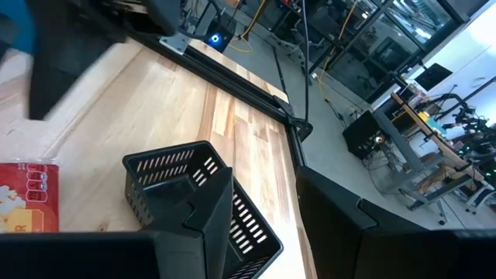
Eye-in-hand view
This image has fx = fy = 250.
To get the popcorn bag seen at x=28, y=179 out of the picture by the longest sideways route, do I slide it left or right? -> right
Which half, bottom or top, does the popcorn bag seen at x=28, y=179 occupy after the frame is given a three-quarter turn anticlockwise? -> top
